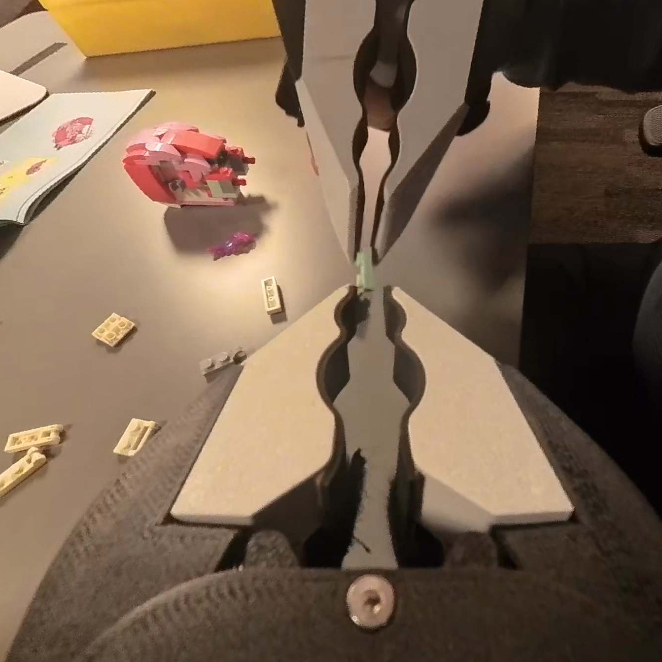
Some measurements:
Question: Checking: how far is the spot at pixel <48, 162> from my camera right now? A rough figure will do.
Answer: Around 14 in.

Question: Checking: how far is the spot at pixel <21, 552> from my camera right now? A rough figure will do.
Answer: Around 7 in.

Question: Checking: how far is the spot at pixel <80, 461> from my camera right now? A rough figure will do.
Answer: Around 8 in.

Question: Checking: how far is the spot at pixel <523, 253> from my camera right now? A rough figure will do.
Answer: Around 8 in.

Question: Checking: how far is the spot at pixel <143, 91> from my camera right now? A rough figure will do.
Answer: Around 16 in.

